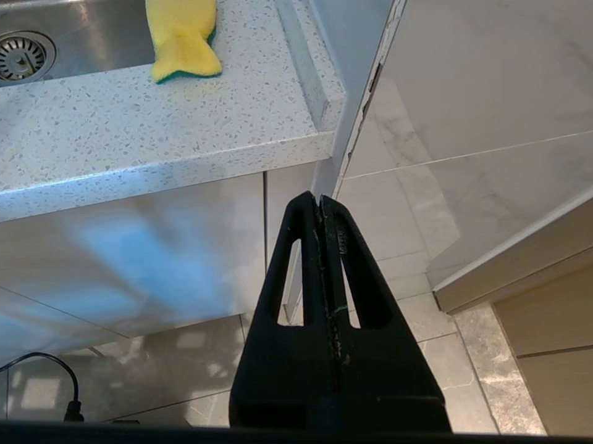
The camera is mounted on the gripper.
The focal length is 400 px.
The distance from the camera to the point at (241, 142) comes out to 30.0 cm.
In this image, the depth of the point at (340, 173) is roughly 33.6 cm.
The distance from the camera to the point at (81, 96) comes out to 30.9 cm.
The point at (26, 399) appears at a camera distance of 94.8 cm.
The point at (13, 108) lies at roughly 30.2 cm from the camera.
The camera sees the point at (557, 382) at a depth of 97.7 cm.
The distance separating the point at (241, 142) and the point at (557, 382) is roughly 104.8 cm.
